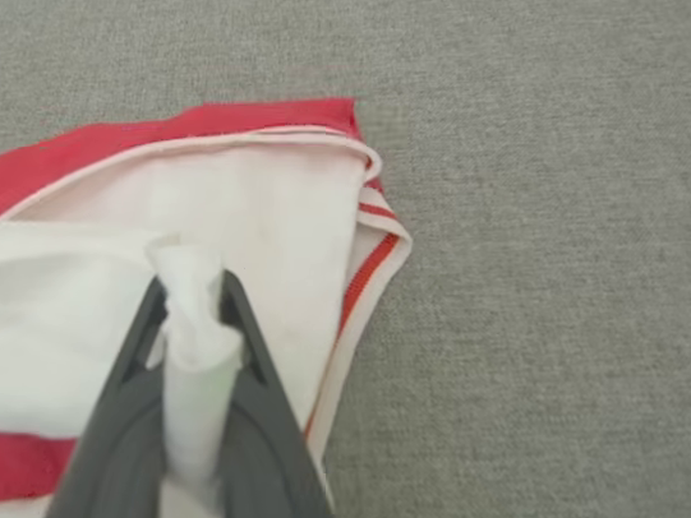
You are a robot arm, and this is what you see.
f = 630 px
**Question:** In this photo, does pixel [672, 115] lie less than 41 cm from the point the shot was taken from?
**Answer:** Yes

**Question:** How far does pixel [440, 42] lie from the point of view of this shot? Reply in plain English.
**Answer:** That's 21.4 cm.

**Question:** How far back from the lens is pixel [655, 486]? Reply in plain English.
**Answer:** Roughly 15.0 cm.

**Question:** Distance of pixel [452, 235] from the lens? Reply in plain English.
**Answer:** Its depth is about 17.5 cm.

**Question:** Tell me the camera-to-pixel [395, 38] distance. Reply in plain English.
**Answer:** About 21.4 cm.

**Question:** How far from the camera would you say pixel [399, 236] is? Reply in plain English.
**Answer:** Maybe 17.2 cm.

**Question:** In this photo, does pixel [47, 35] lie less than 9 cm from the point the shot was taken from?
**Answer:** No

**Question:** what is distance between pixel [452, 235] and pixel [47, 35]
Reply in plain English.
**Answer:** That's roughly 16.3 cm.

